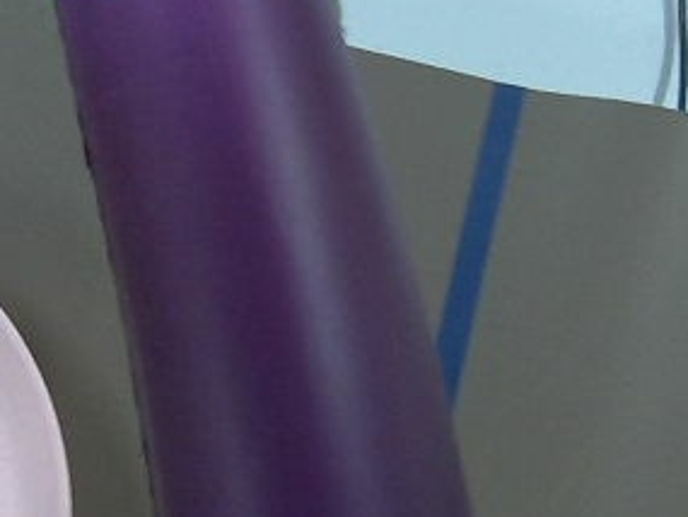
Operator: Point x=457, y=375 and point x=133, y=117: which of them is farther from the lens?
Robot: point x=457, y=375
